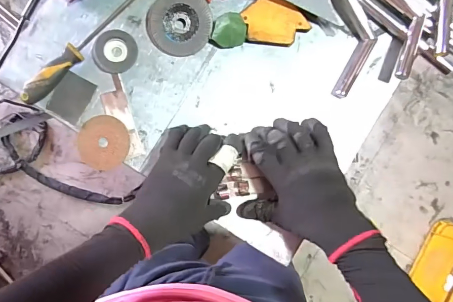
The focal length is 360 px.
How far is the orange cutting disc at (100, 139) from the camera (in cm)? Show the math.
Opposite edges: (104, 114), (104, 171)
True span ≈ 8.8 cm
Apparent span = 171 - 114 = 57 px
Distance from the camera = focal length · true span / apparent span = 360 · 8.8 / 57 = 55.6 cm
